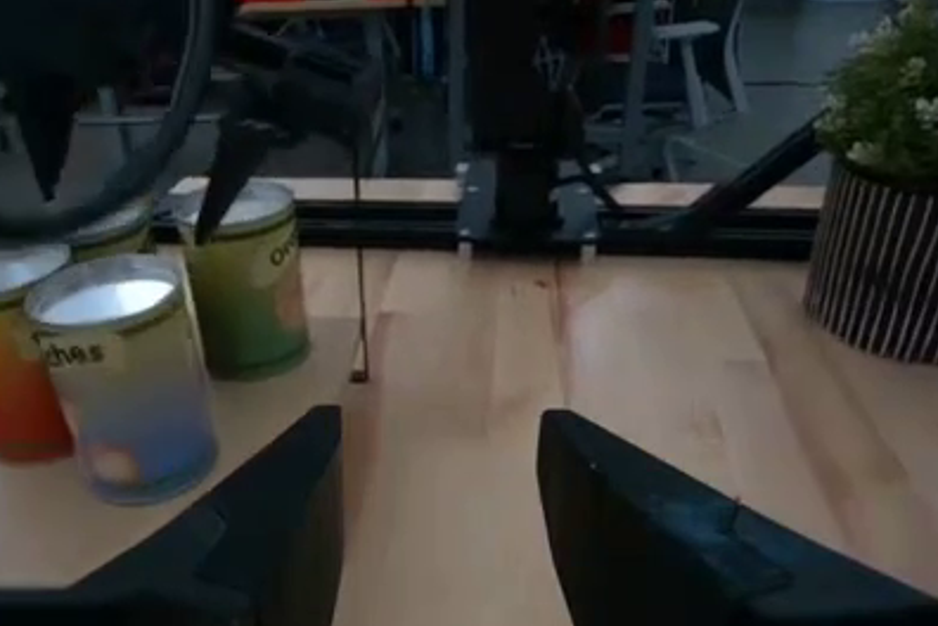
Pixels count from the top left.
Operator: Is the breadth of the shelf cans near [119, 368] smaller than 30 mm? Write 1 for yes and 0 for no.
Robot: 0
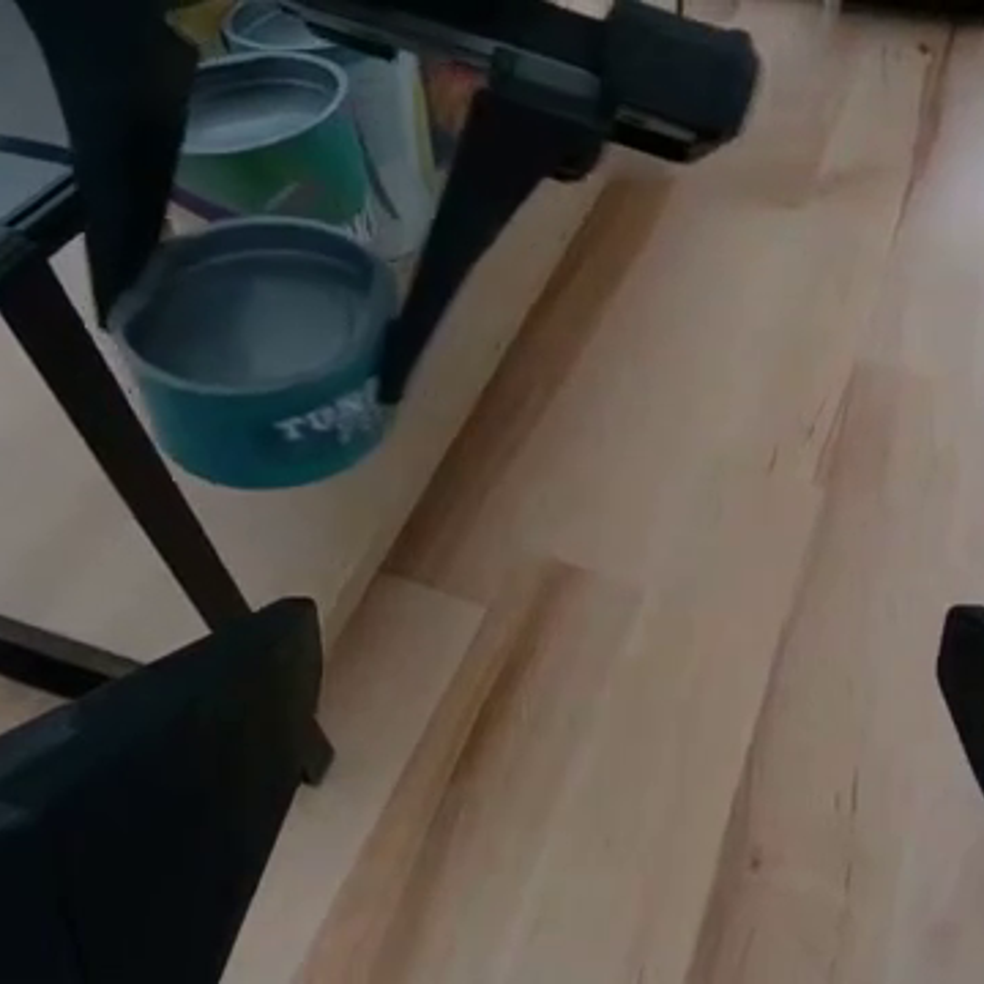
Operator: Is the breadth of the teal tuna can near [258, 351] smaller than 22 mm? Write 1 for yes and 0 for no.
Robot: 0
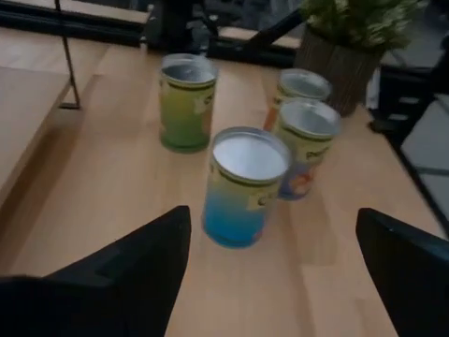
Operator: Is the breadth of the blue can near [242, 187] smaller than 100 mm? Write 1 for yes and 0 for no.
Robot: 1
